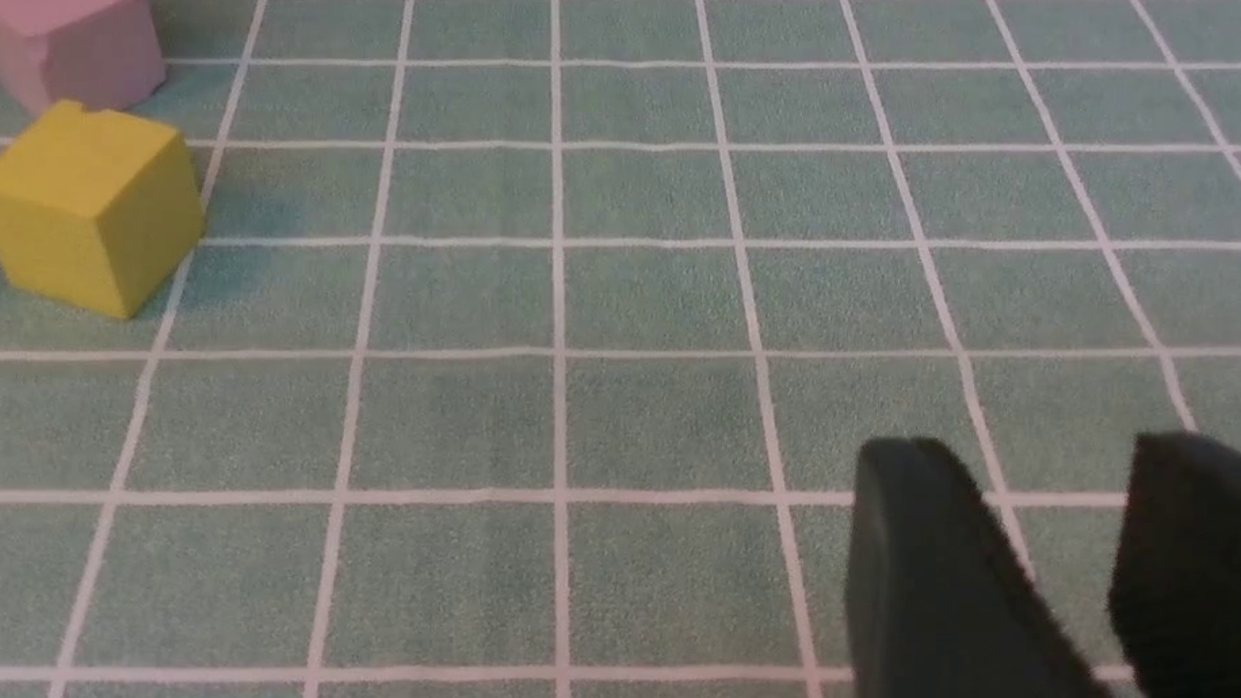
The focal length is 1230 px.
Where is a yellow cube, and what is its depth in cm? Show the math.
Position in the image: (87, 194)
Edge pixels: (61, 299), (117, 111)
Size in the image = sqrt((117 - 61)**2 + (299 - 111)**2) = 196 px
True size ~ 4.9 cm
Distance = focal length * true size / size in the image = 1230 * 4.9 / 196 = 30.8 cm
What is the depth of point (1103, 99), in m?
0.371
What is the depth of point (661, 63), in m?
0.386
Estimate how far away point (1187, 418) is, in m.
0.285
